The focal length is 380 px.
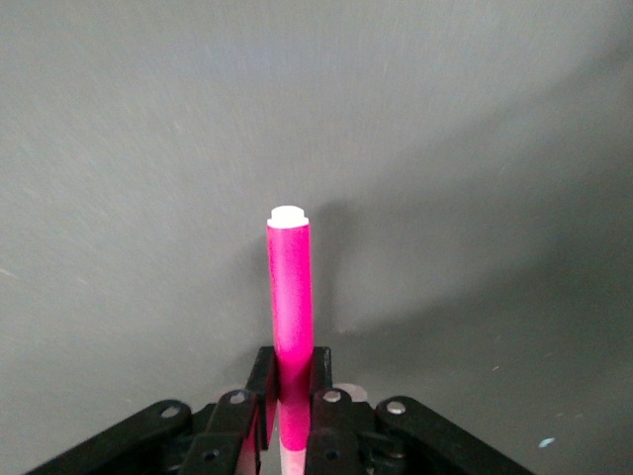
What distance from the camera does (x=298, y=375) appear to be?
0.145 metres

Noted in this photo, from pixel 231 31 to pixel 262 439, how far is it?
0.159 m

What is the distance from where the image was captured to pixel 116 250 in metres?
0.172

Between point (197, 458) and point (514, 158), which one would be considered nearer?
point (197, 458)

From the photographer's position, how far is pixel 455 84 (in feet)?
0.544

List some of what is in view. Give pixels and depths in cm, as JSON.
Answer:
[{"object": "pink marker", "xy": [289, 296], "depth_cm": 13.5}]

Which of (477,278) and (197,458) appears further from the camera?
(477,278)

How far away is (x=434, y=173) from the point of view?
17.2 centimetres

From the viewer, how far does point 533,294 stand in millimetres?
183

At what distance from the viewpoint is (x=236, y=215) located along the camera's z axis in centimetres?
17.2

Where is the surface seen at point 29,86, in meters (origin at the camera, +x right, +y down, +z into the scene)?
(-0.122, -0.065, 0.160)

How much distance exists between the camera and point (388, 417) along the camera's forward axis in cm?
10.7

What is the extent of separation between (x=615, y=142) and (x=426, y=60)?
0.309ft

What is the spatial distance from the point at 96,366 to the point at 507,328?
0.651 ft

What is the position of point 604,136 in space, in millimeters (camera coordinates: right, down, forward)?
(129, -48, 172)

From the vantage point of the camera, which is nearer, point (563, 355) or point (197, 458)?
point (197, 458)

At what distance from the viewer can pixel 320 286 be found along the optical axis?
17.8 cm

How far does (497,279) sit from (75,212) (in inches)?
7.69
